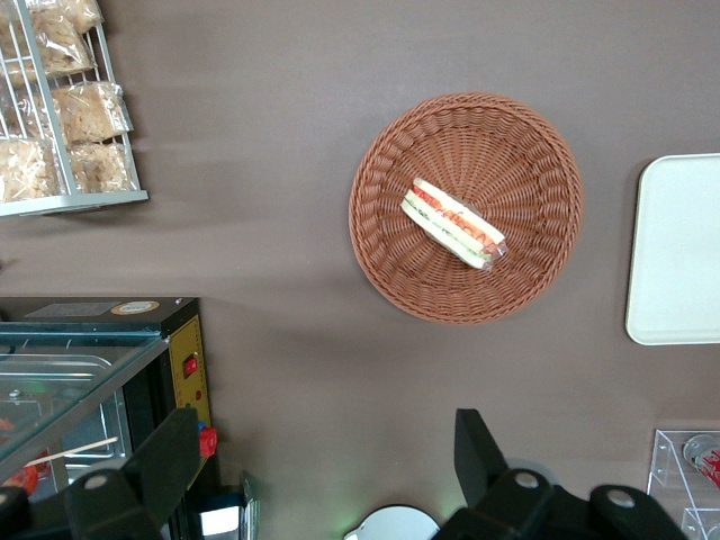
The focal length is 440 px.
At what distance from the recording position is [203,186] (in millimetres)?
615

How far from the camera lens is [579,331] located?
2.092ft

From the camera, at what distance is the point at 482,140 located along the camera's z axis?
1.868 ft

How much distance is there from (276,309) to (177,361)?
0.154 m

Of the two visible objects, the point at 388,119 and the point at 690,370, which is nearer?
the point at 388,119

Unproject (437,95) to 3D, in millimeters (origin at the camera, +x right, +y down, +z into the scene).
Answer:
(97, -238, 572)

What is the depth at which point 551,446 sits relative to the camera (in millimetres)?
683

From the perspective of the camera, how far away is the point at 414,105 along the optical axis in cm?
57.7

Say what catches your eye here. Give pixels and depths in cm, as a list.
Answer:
- sandwich (453, 223): 52.0 cm
- basket (529, 146): 55.3 cm
- tray (681, 248): 60.1 cm

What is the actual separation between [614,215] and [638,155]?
0.268ft

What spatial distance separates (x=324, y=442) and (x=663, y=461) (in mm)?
529

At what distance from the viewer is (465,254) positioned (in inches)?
19.81

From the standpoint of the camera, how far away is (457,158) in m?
0.574

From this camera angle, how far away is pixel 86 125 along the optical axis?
0.555m

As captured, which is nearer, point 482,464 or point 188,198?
point 482,464

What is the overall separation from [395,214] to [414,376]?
0.250m

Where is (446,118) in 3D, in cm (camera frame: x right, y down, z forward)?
(10.4, -19.7, 54.6)

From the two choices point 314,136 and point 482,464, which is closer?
point 482,464
